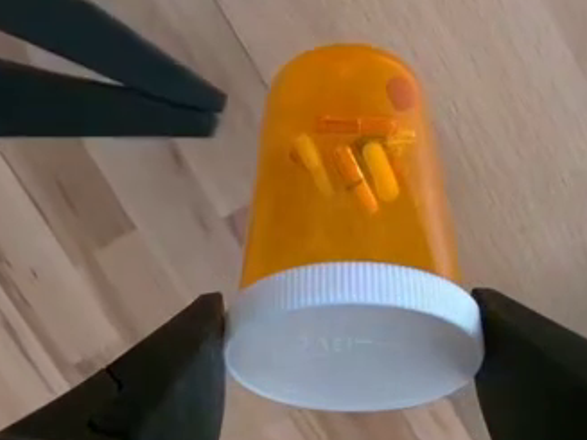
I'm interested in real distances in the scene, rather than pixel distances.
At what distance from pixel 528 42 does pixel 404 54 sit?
0.107 ft

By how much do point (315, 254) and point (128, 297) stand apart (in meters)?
0.250

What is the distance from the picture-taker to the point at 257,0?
15.6 centimetres

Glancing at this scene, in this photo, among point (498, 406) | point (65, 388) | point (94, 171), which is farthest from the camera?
point (65, 388)

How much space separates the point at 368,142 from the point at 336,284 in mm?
36

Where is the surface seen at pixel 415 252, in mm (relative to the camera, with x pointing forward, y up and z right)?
(101, -6, 21)

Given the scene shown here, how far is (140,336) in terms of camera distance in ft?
1.099

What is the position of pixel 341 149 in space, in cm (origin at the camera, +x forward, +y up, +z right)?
(11.4, 1.4, 1.0)

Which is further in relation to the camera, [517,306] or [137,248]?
[137,248]

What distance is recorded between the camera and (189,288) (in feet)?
1.073

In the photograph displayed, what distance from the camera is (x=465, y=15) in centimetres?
15.3

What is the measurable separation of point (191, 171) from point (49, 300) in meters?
0.113

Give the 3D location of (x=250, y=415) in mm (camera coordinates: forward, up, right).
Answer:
(344, -115, -25)

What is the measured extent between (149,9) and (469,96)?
199mm

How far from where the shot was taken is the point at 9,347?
0.339 metres

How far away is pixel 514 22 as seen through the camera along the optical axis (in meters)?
0.152

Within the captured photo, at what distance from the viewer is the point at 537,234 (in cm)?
16.5

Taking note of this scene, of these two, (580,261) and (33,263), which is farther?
(33,263)

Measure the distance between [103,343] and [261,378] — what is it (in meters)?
0.259

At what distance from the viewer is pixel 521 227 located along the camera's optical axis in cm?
16.4

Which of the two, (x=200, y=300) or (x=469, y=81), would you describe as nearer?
(x=200, y=300)

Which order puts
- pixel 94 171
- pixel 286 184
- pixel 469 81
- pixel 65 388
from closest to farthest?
pixel 286 184, pixel 469 81, pixel 94 171, pixel 65 388

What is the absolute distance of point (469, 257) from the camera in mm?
168
